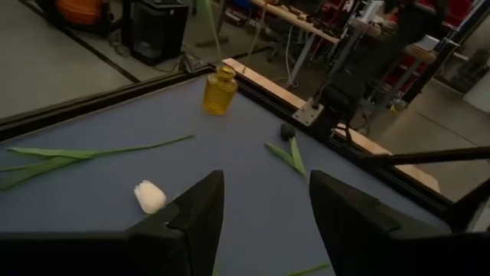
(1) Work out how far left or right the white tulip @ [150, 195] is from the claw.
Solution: 5.6 inches to the left
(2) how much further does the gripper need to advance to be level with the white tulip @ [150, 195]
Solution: Approx. 7.6 inches
